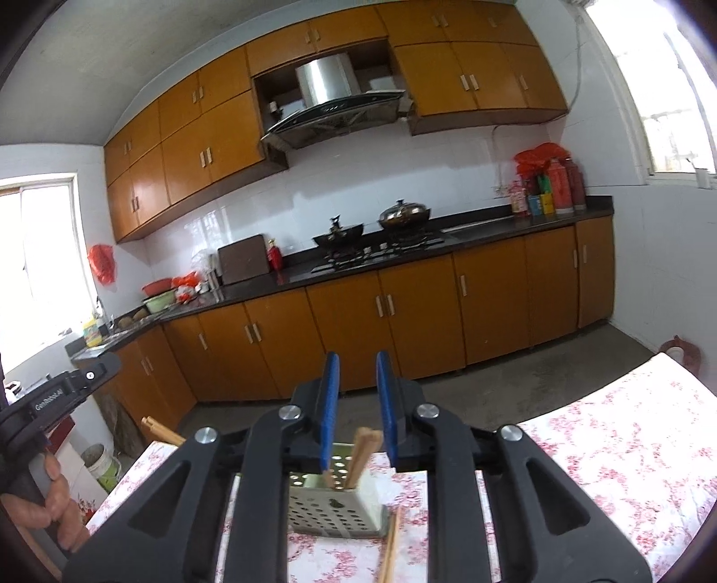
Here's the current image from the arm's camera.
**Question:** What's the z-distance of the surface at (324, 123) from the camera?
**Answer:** 1387 mm

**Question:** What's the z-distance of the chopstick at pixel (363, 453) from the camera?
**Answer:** 143 mm

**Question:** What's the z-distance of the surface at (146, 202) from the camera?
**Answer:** 1525 mm

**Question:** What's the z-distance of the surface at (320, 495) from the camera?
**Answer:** 208 mm

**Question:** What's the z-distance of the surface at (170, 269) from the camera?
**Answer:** 2054 mm

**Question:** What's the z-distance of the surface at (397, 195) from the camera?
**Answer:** 1742 mm

